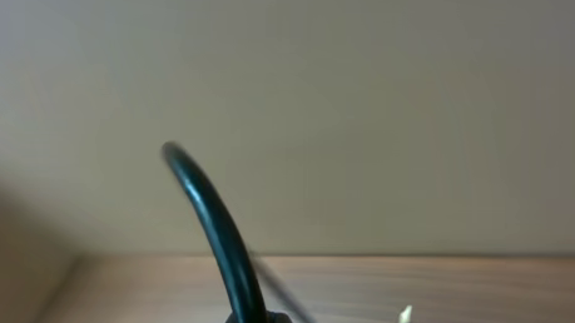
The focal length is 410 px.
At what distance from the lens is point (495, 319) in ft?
1.53

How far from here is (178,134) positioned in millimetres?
531

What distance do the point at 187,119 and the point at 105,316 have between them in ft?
1.76

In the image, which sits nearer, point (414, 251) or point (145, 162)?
point (414, 251)

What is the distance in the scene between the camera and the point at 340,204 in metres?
0.54

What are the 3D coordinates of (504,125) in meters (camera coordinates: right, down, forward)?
(0.196, -0.032, 0.383)

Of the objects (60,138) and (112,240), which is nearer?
(60,138)

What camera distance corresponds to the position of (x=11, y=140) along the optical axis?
677 mm

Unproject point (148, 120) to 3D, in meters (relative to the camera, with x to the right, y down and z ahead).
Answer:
(-0.183, -0.053, 0.526)

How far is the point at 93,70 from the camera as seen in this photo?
480mm

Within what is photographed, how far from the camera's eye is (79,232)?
919mm

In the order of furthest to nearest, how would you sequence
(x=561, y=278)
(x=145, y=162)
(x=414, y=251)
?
(x=145, y=162) > (x=414, y=251) > (x=561, y=278)

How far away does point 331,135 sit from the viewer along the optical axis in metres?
0.46

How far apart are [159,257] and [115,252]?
0.562ft

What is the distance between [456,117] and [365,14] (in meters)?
0.13

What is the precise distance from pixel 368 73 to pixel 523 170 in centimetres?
18.5

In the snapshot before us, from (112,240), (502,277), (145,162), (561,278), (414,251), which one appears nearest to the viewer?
(561,278)

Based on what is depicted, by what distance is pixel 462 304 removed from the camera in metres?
0.49

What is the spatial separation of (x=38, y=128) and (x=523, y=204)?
0.68m

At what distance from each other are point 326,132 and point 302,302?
0.940ft

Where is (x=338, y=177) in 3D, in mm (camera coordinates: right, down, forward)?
(62, 20, 503)

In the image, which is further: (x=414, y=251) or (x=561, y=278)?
(x=414, y=251)

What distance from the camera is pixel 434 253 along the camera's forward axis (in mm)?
559
